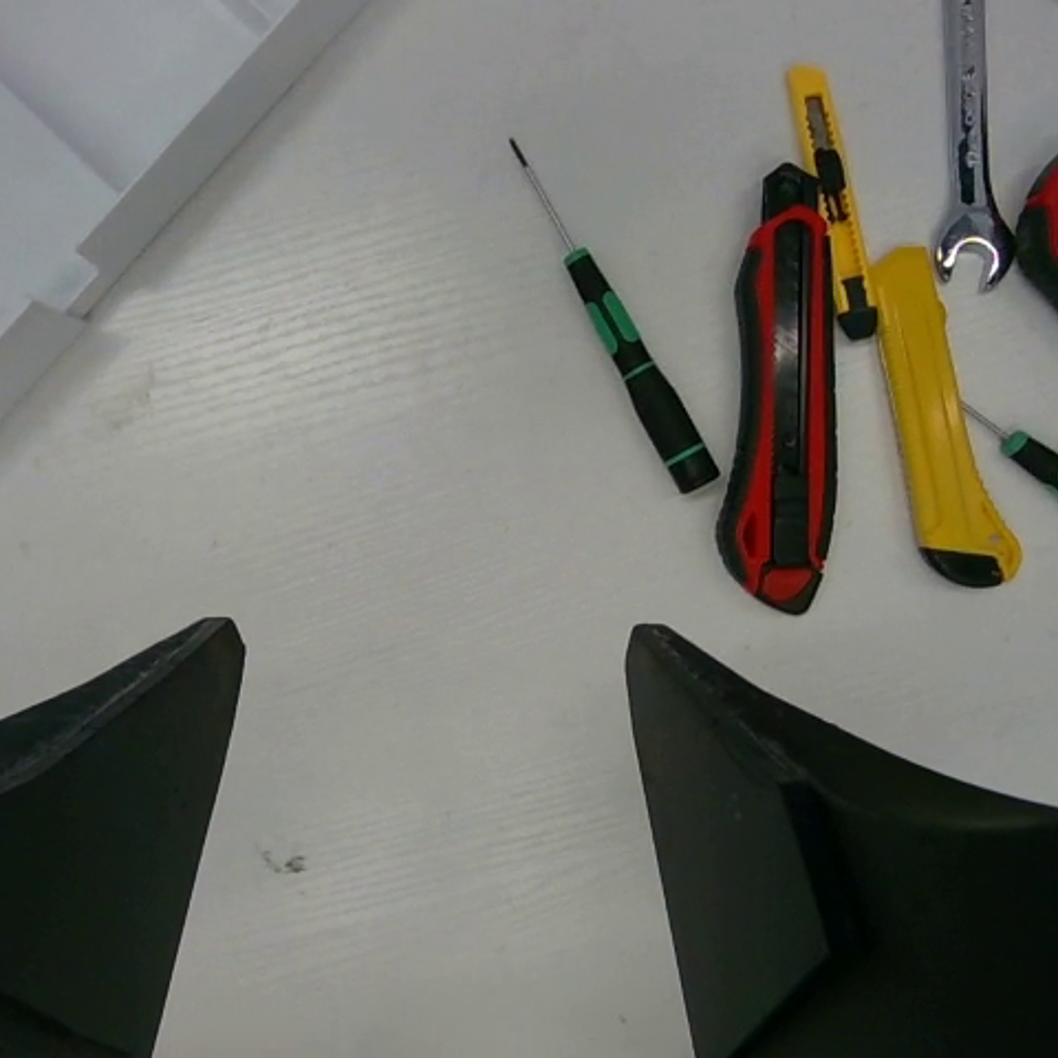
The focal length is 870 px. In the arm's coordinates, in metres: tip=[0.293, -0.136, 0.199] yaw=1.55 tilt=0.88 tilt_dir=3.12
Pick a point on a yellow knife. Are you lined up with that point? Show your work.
Yellow knife: pixel (924, 397)
Spot straight below the gripper: (450, 586)
Offset right in the image: about 0.171 m
Offset up in the image: about 0.069 m
Image right, in the arm's axes = (cos(yaw), sin(yaw)) = (cos(1.55), sin(1.55)) = (0.021, 1.000)
Image up, in the arm's axes = (-sin(yaw), cos(yaw)) = (-1.000, 0.021)
Move = offset right * image right + offset up * image up = 0.171 * (0.021, 1.000) + 0.069 * (-1.000, 0.021) = (-0.065, 0.172) m
Goal = tip + move = (0.293, -0.136) + (-0.065, 0.172) = (0.228, 0.036) m
Distance to move = sqrt((-0.065)^2 + 0.172^2) = 0.184 m
Lined up (within 0.02 m)? 0.184 >= 0.02, so no
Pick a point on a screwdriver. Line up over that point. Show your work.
Screwdriver: pixel (638, 375)
Spot straight below the gripper: (450, 586)
Offset right in the image: about 0.068 m
Offset up in the image: about 0.076 m
Image right, in the arm's axes = (cos(yaw), sin(yaw)) = (cos(1.55), sin(1.55)) = (0.021, 1.000)
Image up, in the arm's axes = (-sin(yaw), cos(yaw)) = (-1.000, 0.021)
Move = offset right * image right + offset up * image up = 0.068 * (0.021, 1.000) + 0.076 * (-1.000, 0.021) = (-0.075, 0.070) m
Goal = tip + move = (0.293, -0.136) + (-0.075, 0.070) = (0.218, -0.066) m
Distance to move = sqrt((-0.075)^2 + 0.070^2) = 0.103 m
Already lined up (within 0.02 m)? 0.103 >= 0.02, so no
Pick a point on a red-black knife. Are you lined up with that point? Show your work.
Red-black knife: pixel (781, 375)
Spot straight below the gripper: (450, 586)
Offset right in the image: about 0.117 m
Offset up in the image: about 0.075 m
Image right, in the arm's axes = (cos(yaw), sin(yaw)) = (cos(1.55), sin(1.55)) = (0.021, 1.000)
Image up, in the arm's axes = (-sin(yaw), cos(yaw)) = (-1.000, 0.021)
Move = offset right * image right + offset up * image up = 0.117 * (0.021, 1.000) + 0.075 * (-1.000, 0.021) = (-0.073, 0.119) m
Goal = tip + move = (0.293, -0.136) + (-0.073, 0.119) = (0.220, -0.017) m
Distance to move = sqrt((-0.073)^2 + 0.119^2) = 0.140 m
Lined up (within 0.02 m)? 0.140 >= 0.02, so no
